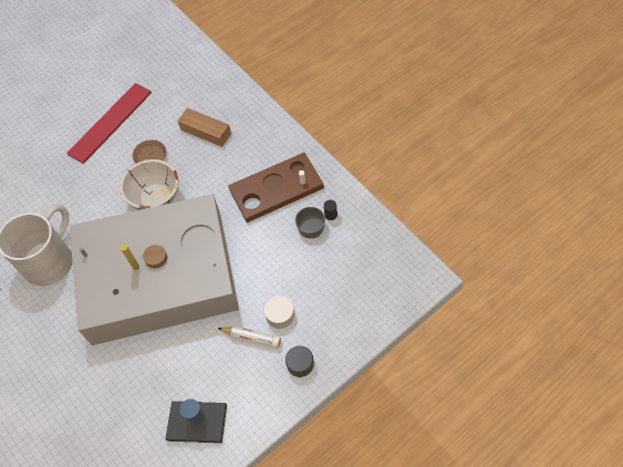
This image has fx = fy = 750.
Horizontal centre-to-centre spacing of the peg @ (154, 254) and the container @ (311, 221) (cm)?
22
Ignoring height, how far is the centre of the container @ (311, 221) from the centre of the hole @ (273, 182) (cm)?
9
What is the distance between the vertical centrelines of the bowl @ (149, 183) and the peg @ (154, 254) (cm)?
14
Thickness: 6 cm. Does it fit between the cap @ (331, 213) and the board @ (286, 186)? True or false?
False
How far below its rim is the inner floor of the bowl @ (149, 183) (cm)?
4
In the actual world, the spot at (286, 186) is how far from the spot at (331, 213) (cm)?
9
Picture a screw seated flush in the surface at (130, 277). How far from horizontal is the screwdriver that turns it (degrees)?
90
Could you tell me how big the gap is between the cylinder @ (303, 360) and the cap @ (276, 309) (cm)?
4
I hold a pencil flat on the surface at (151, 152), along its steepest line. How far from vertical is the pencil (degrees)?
89
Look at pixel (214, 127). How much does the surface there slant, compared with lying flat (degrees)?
1
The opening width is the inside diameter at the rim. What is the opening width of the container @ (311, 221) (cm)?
4
